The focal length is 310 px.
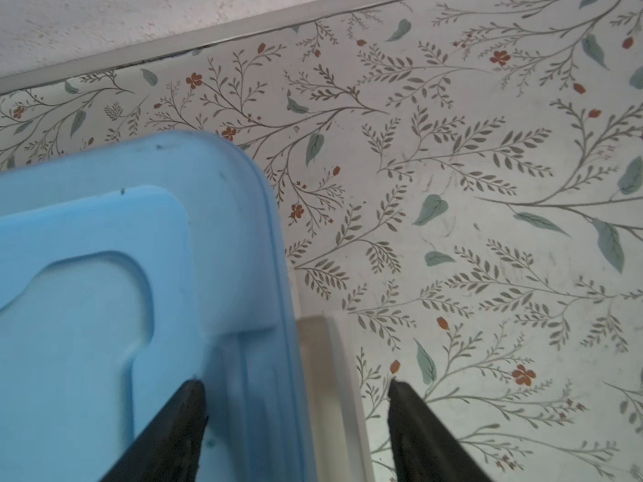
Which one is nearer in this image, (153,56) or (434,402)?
(434,402)

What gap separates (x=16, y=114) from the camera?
1.125 ft

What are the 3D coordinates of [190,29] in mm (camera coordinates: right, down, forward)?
(-157, -237, 342)

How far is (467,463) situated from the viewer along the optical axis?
0.224 ft

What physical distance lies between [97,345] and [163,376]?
0.029 m

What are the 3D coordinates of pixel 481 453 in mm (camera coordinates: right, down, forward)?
(117, 147, 246)

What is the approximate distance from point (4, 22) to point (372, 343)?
1.686 feet

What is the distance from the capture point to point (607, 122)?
26.3 cm

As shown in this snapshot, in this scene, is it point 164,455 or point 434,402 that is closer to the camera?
point 164,455

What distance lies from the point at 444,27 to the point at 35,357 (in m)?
0.370

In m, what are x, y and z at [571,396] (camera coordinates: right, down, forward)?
(0.179, 0.105, 0.244)

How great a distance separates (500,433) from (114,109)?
465 mm

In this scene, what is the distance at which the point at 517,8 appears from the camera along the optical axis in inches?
11.16

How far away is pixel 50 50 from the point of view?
35.2cm

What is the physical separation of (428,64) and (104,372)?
0.323m

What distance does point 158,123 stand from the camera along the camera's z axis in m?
0.316

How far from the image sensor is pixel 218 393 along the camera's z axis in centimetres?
9.6

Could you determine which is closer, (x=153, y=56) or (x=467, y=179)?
(x=467, y=179)

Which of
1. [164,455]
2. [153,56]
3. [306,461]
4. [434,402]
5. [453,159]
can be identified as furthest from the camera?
[153,56]

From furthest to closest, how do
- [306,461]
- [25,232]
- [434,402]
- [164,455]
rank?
[434,402]
[25,232]
[306,461]
[164,455]

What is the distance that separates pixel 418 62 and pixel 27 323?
33.0cm

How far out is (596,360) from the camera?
245mm

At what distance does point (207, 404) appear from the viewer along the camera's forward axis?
96 millimetres
